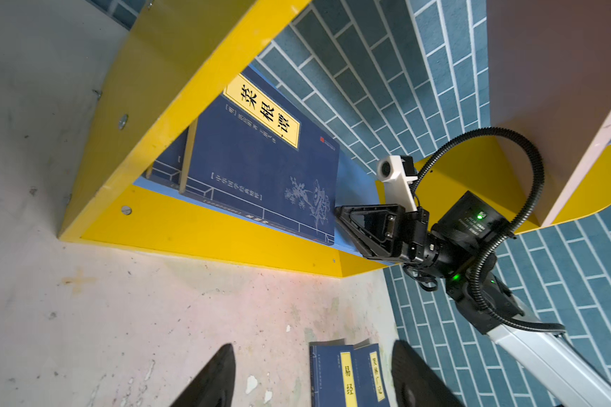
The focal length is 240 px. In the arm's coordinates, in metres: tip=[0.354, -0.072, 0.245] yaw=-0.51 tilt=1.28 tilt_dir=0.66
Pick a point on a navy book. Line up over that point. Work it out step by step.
Navy book: at (262, 167)
Spot straight below the gripper: (98, 377)
Error right in the picture: about 0.014 m
Error up in the picture: about 0.147 m
Picture right, in the arm's axes = (cos(yaw), sin(yaw)) = (cos(-0.51), sin(-0.51)) = (0.873, -0.488)
Picture up, in the arm's axes = (-sin(yaw), cos(yaw)) = (0.488, 0.873)
Move = error right * picture right + error up * picture up = 0.014 * (0.873, -0.488) + 0.147 * (0.488, 0.873) = (0.084, 0.121) m
New position = tip + move = (0.354, -0.072) + (0.084, 0.121) = (0.438, 0.049) m
Distance to move = sqrt(0.084^2 + 0.121^2) = 0.147 m
Lined up before the move (within 0.02 m)? 0.147 >= 0.02, so no
